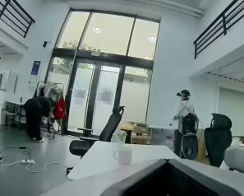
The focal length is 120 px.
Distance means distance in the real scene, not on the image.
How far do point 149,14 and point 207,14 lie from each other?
1972 millimetres

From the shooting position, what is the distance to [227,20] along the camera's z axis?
6.025ft

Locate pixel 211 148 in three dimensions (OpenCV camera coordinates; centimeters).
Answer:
(74.9, 46.2, 84.7)

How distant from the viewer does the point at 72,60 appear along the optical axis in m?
4.131

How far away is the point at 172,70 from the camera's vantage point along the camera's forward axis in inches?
137.15

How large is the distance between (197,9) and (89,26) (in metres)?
3.800

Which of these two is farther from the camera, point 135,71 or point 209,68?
point 135,71

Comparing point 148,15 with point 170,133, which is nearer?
point 170,133

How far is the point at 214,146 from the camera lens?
0.848 metres

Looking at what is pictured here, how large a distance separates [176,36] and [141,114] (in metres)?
2.783

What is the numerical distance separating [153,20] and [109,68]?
7.615ft

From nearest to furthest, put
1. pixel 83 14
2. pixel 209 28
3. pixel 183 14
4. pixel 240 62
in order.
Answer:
1. pixel 240 62
2. pixel 209 28
3. pixel 183 14
4. pixel 83 14

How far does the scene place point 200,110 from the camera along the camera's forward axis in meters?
3.259

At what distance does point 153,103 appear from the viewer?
352.6 centimetres

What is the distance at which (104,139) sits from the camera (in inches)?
77.12

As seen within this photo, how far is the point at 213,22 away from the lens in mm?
2255

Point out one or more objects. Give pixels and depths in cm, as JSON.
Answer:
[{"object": "cup", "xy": [123, 155], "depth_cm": 76.9}]

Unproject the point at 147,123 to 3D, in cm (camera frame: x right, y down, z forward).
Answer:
(70.7, 72.8, 349.1)
